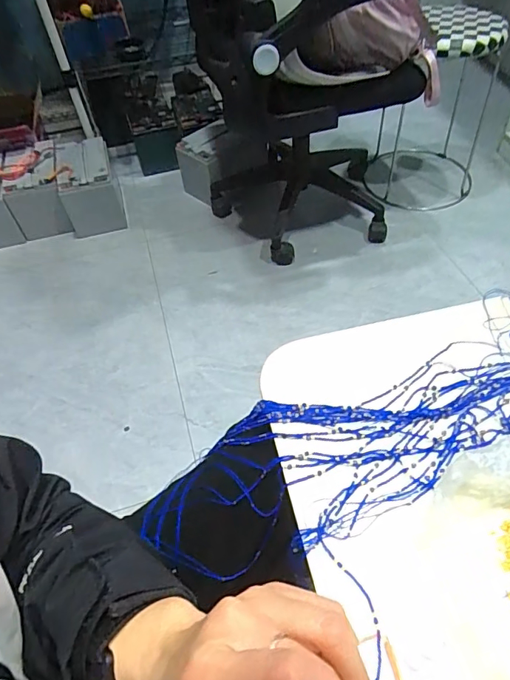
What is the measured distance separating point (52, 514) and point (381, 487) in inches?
9.91

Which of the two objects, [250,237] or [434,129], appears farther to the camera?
[434,129]

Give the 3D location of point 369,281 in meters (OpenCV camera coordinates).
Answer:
(0.309, -0.156, 1.212)

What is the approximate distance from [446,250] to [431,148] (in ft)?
1.727

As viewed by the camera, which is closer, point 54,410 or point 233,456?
point 233,456

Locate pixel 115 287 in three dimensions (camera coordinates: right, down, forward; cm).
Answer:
(-37.8, -14.2, 125.6)

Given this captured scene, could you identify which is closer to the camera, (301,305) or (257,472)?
(257,472)

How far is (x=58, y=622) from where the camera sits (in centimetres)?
27.3

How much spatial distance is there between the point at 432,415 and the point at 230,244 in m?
1.030

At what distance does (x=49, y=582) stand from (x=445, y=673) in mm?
255

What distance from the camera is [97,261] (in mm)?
1344

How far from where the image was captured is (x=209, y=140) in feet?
4.382

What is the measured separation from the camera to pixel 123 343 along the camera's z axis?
1131 mm

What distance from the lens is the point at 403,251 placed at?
1.260m

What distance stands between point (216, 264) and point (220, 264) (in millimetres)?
12

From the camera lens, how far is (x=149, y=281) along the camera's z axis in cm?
124.8

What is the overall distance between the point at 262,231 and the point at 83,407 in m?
0.703

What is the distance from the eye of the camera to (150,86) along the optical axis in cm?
161.6

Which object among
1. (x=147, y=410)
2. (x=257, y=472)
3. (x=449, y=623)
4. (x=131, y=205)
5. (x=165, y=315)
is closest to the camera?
(x=449, y=623)

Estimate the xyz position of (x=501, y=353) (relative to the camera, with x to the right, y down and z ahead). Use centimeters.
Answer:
(24.1, 1.3, 43.7)

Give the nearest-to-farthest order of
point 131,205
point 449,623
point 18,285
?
point 449,623 < point 18,285 < point 131,205

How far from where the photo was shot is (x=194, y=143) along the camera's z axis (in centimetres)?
135.8

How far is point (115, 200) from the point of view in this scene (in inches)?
53.09
